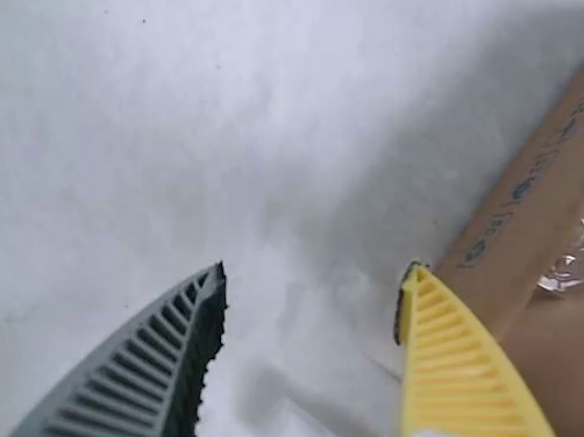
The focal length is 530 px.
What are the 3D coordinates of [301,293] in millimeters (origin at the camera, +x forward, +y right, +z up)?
(166, 3, -23)

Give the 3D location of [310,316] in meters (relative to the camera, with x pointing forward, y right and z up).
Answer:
(0.166, 0.005, -0.030)

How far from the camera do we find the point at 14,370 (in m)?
0.152

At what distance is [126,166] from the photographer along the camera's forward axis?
155 mm

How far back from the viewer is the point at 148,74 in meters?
0.157

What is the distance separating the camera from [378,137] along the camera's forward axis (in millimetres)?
169

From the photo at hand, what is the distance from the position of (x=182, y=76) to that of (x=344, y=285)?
0.083m

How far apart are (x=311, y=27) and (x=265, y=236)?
0.067 metres

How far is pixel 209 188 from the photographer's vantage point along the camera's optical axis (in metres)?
0.159

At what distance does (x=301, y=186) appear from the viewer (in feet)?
0.541

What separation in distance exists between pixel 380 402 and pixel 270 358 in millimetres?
38

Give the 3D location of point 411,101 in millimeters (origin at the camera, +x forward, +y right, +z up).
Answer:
(171, 38, 37)

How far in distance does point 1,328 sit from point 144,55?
92mm

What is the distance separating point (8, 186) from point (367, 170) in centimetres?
10.9

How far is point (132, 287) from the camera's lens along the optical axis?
0.514ft

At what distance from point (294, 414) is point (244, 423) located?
15 mm

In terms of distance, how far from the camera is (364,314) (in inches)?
6.69

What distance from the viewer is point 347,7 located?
16.7 centimetres
